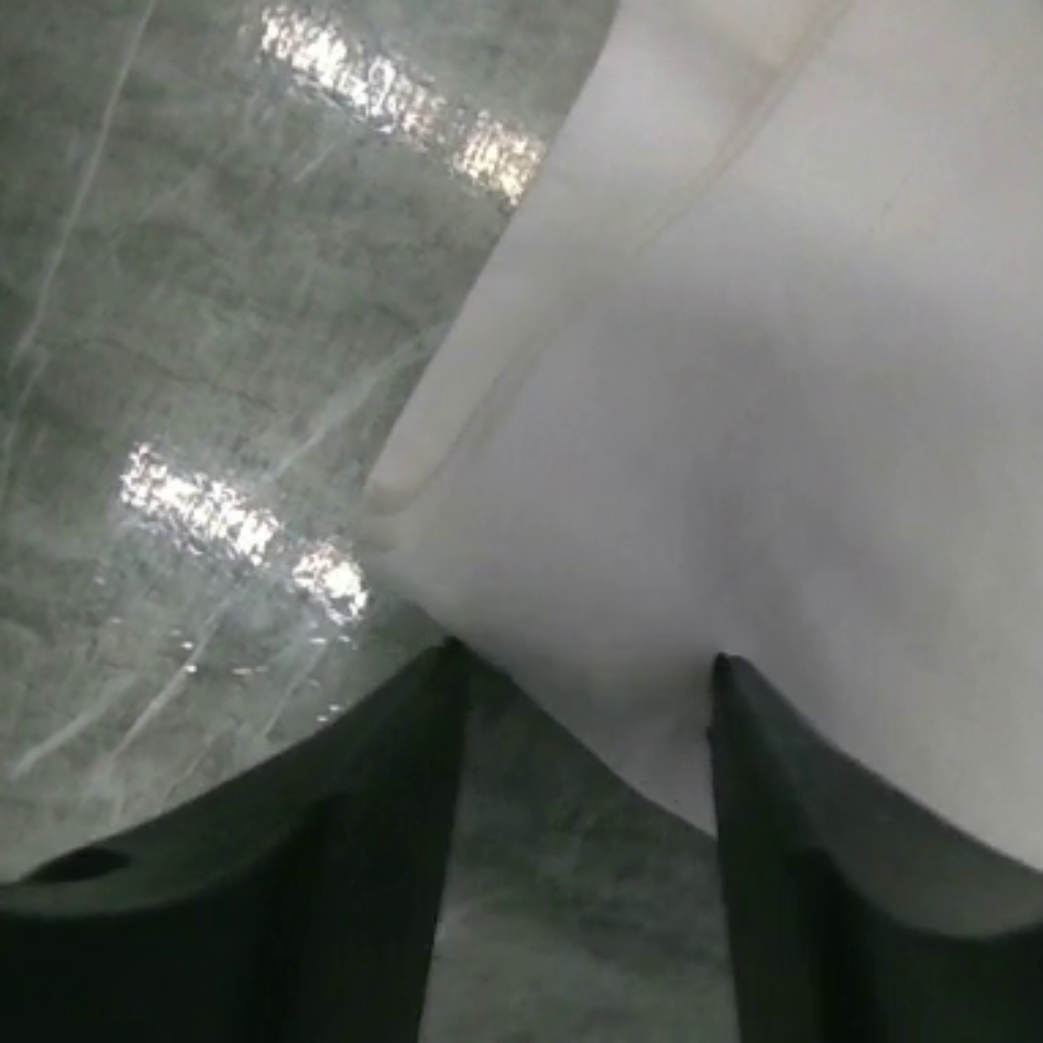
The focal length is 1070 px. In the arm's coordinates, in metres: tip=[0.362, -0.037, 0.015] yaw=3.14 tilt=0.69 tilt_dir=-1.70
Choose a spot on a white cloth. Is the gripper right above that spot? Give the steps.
White cloth: at (978, 334)
Going straight down, the gripper lands at: (583, 669)
Gap right in the image ~ 0.054 m
Gap up in the image ~ 0.047 m
Image right, in the arm's axes = (cos(yaw), sin(yaw)) = (cos(3.14), sin(3.14)) = (-1.000, 0.002)
Image up, in the arm's axes = (-sin(yaw), cos(yaw)) = (-0.002, -1.000)
Move = gap right * image right + gap up * image up = 0.054 * (-1.000, 0.002) + 0.047 * (-0.002, -1.000) = (-0.054, -0.047) m
Goal = tip + move = (0.362, -0.037) + (-0.054, -0.047) = (0.308, -0.084) m
Length of the move = sqrt((-0.054)**2 + (-0.047)**2) = 0.072 m
Lined up (within 0.02 m)? 0.072 >= 0.02, so no
